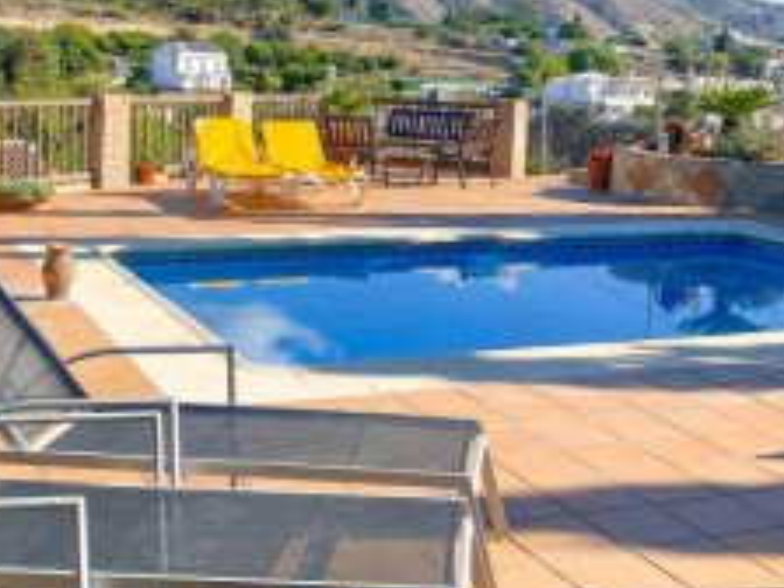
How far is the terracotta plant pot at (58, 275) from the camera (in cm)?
756.6
